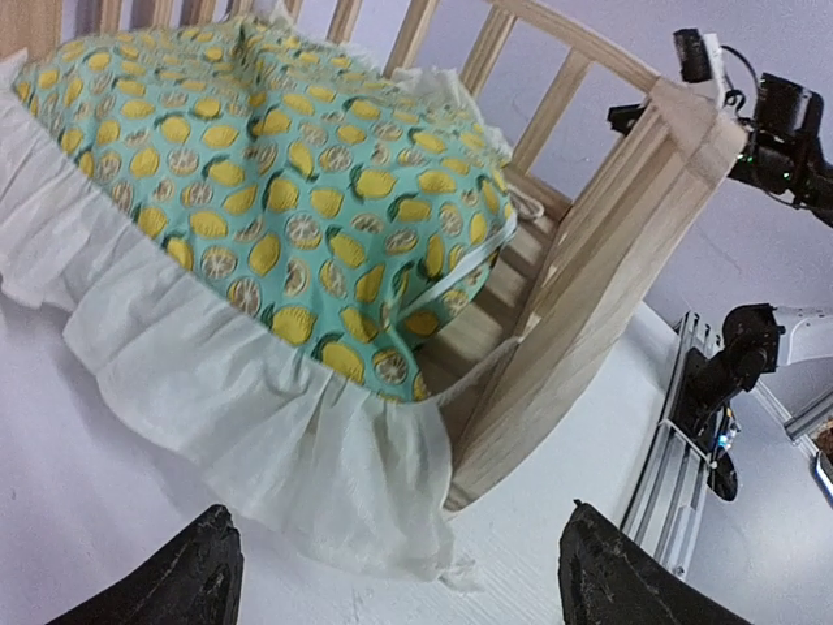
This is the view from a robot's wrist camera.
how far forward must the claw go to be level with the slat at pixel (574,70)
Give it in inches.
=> 14.6 in.
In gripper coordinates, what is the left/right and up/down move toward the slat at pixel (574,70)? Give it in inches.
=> Right 6.5 in / up 5.3 in.
